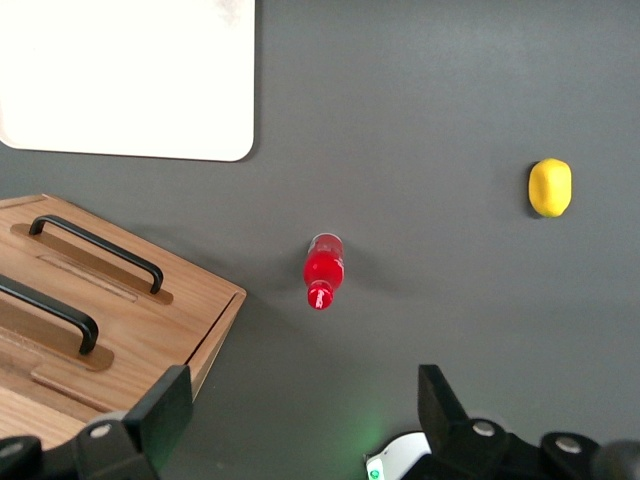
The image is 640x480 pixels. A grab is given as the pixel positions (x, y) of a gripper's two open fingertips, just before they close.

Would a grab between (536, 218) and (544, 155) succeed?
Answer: Yes

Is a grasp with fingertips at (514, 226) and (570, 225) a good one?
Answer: No

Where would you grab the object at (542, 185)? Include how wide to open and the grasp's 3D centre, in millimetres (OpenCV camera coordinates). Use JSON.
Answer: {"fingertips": [[517, 193], [574, 185]], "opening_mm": 81, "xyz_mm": [318, -73, 550]}

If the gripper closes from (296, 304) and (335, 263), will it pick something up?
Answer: Yes

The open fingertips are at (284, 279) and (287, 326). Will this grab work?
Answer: No

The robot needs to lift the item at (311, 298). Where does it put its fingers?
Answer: [[299, 285], [342, 289]]

